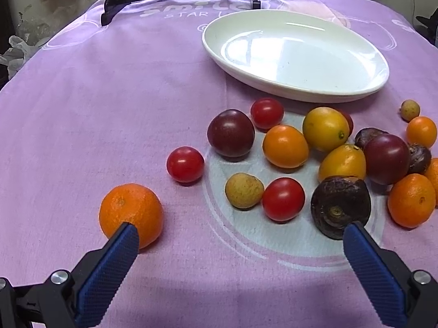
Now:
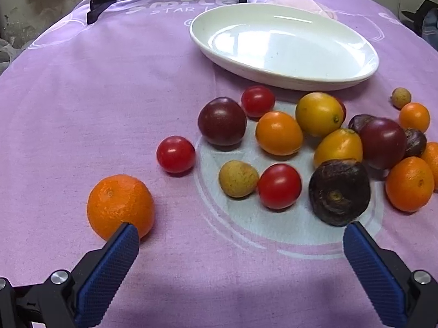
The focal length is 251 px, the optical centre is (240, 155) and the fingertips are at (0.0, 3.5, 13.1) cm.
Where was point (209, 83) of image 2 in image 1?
[219, 92]
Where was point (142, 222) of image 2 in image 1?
[151, 230]
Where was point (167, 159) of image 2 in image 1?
[176, 169]
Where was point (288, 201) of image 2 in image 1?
[291, 213]
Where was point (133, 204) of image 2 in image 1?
[143, 213]
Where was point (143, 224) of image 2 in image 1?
[152, 231]
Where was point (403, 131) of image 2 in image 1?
[408, 148]
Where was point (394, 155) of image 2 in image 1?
[397, 172]
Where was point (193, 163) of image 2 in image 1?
[201, 173]
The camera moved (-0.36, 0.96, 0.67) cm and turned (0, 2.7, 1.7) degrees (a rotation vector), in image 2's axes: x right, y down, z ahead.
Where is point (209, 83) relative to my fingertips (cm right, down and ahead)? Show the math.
Same point in image 1: (219, 92)
Lens distortion: small
Without the rotation = (219, 92) rotated by (0, -2.7, -1.7) degrees = (205, 92)
Disparity in y = 92 - 83 = 9 px, too small to triangulate
Depth: about 26.2 cm
Right of the camera: about -3.4 cm
Down from the camera: about -7.8 cm
Offset = (right, down, depth) - fingertips = (-3.4, -7.8, 26.2) - (0.0, 3.5, 13.1) = (-3.4, -11.3, 13.1) cm
Between the fingers? no
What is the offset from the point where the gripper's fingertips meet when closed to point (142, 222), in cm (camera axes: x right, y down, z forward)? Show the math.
Same point in image 1: (151, 230)
Lens distortion: too large to triangulate
Depth: about 13.9 cm
Right of the camera: about -5.9 cm
Down from the camera: about 4.0 cm
Offset = (right, down, depth) - fingertips = (-5.9, 4.0, 13.9) - (0.0, 3.5, 13.1) = (-5.9, 0.5, 0.8) cm
Between the fingers? no
